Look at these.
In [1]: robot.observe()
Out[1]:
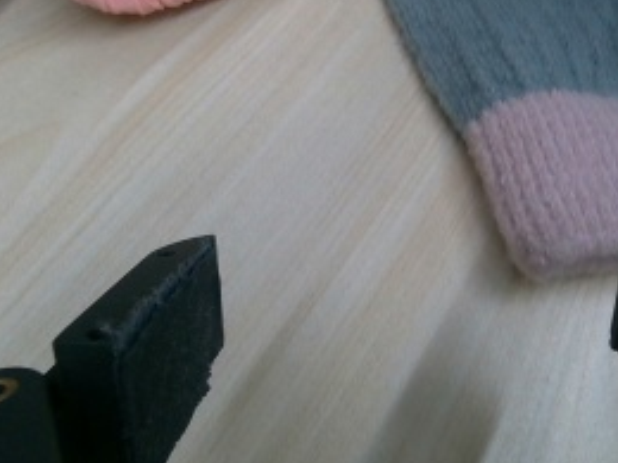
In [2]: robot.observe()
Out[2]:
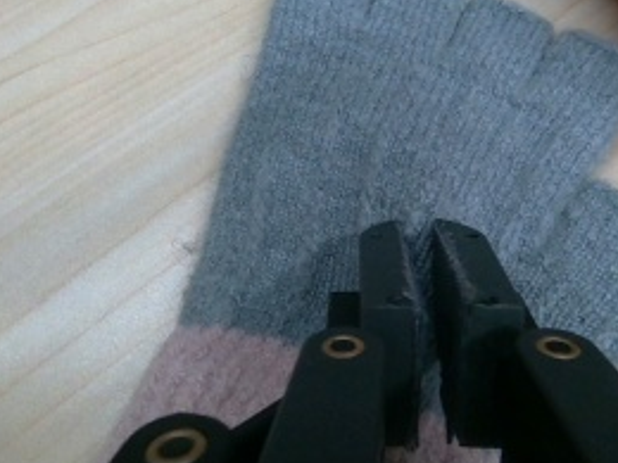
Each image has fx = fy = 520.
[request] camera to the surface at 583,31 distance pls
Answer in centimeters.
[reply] 13.1
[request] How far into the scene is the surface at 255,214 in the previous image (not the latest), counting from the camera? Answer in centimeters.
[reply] 14.2
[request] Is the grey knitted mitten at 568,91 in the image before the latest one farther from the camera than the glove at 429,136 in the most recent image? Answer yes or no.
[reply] Yes
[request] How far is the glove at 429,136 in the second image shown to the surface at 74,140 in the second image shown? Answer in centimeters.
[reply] 8.7
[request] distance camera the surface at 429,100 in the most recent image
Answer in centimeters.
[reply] 12.6
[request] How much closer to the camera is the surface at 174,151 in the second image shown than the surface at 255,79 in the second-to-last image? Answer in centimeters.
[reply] 3.0
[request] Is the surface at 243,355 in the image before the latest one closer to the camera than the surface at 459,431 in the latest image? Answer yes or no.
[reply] No
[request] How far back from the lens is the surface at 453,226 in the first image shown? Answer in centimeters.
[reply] 14.2
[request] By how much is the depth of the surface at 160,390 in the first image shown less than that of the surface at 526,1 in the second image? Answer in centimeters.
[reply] 6.3
